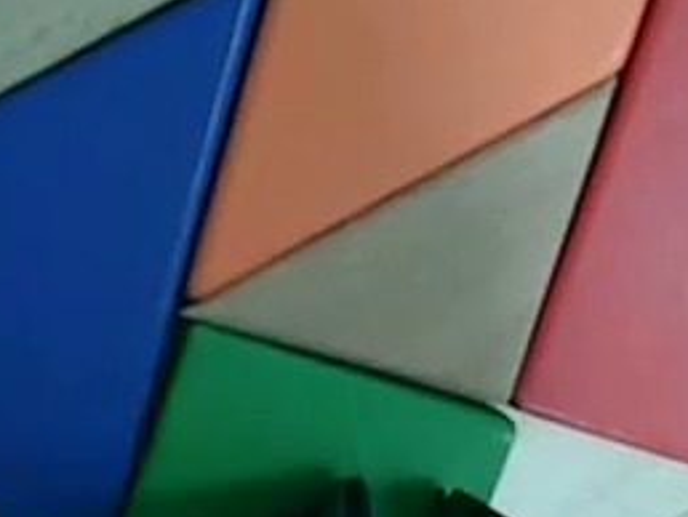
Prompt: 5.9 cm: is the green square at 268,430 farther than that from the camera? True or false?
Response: True

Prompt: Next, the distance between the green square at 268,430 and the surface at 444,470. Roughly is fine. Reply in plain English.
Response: My estimate is 2 cm.

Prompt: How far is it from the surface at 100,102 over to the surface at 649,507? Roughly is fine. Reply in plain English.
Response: Around 7 cm.

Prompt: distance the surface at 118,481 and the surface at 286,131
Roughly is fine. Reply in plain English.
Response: approx 4 cm

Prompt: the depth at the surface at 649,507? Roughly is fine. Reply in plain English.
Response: It's roughly 13 cm from the lens.

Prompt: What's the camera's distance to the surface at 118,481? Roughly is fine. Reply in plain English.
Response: I'd estimate 12 cm.

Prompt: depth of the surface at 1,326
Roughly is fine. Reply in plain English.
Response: It's about 12 cm away.

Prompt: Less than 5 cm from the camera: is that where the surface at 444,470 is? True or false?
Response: False

